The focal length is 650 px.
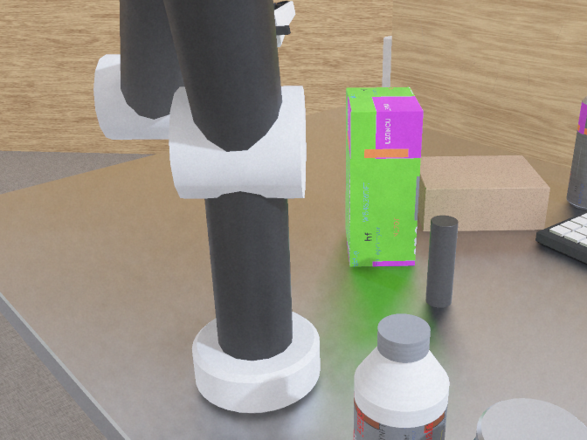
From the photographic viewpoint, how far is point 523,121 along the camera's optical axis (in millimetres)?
1111

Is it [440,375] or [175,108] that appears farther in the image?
[175,108]

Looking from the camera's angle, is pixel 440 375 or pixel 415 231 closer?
pixel 440 375

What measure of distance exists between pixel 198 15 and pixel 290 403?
289 millimetres

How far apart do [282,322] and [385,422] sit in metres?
0.135

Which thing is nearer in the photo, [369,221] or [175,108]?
[175,108]

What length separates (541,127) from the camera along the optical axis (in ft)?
3.569

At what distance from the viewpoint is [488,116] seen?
1164 millimetres

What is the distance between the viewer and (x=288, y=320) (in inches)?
19.35

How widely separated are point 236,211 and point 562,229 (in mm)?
429

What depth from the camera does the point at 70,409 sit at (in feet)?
5.242

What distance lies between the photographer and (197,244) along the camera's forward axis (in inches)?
28.97

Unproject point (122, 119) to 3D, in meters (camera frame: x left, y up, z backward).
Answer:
(0.147, 0.087, -0.573)

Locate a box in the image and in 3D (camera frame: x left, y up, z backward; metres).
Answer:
[482, 193], at (-0.212, 0.030, -0.724)

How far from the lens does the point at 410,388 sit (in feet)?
1.192

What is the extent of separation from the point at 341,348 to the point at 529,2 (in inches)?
29.58

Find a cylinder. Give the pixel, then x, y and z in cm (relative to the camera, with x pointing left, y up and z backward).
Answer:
[441, 261], at (-13.3, -3.7, -58.2)

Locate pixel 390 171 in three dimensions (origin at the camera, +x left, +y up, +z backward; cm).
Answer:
(-9.4, 4.7, -63.2)

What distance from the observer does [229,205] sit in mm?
434
